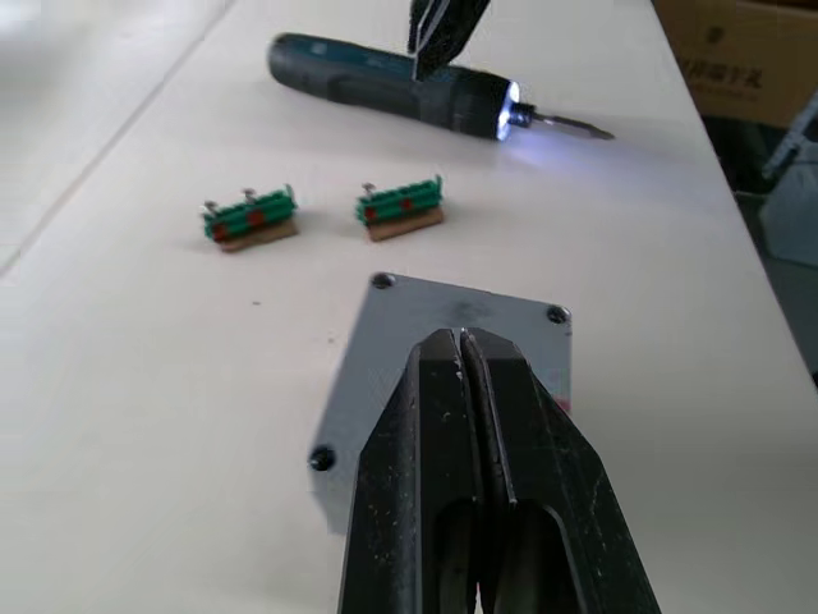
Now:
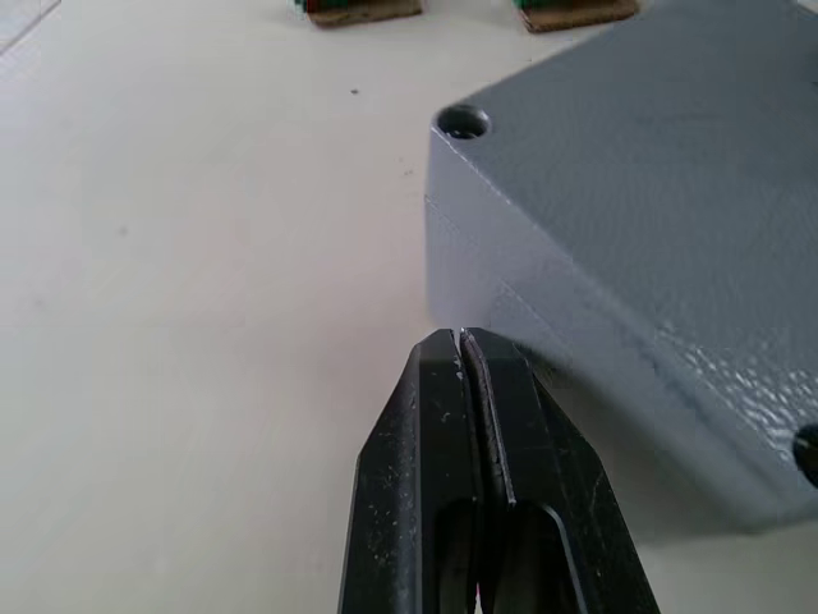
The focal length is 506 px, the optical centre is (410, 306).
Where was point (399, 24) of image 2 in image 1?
[283, 243]
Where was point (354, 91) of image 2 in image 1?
[255, 300]
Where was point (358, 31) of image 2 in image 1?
[254, 251]
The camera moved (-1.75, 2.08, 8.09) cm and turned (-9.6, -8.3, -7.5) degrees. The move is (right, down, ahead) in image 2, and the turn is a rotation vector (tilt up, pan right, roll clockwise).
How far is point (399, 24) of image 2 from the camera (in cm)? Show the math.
Same point in image 1: (283, 243)
Lens distortion: small
With the camera's turn undone = (283, 243) rotated by (9.6, 8.3, 7.5) degrees = (370, 145)
Disparity in y = 145 - 24 = 121 px
Pixels from centre = 145 - 306 = -161 px
Depth = (focal length * move down - pixels from centre * move ahead) / disparity = (506 * 2.08 - (-161) * 8.09) / 121 = (1052.48 - (-1302.49)) / 121 = 2354.97 / 121 = 19.5 cm
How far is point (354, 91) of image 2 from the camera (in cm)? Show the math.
Same point in image 1: (255, 300)
Lens distortion: small
With the camera's turn undone = (255, 300) rotated by (9.6, 8.3, 7.5) degrees = (338, 201)
Disparity in y = 201 - 91 = 110 px
Pixels from centre = 201 - 306 = -105 px
Depth = (focal length * move down - pixels from centre * move ahead) / disparity = (506 * 2.08 - (-105) * 8.09) / 110 = (1052.48 - (-849.45)) / 110 = 1901.93 / 110 = 17.3 cm
